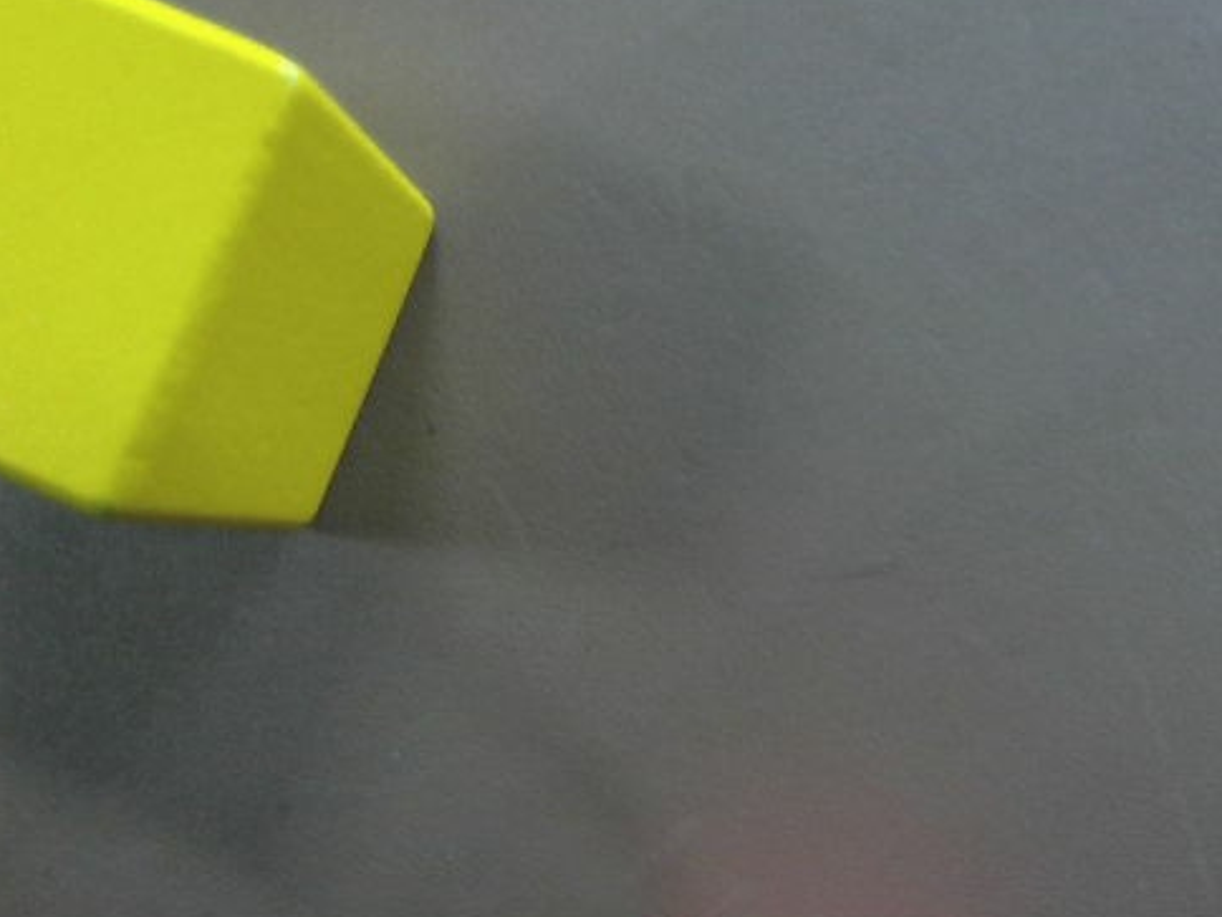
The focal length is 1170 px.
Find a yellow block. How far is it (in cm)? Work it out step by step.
Location: (177, 246)
Edges: (23, 477), (209, 26)
Size in pixels = √((209 - 23)² + (477 - 26)²) = 488 px
True size ≈ 4.8 cm
Depth = focal length · true size / size in pixels = 1170 · 4.8 / 488 = 11.5 cm
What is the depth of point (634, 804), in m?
0.166
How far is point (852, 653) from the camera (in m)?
0.166
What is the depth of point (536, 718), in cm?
16.6
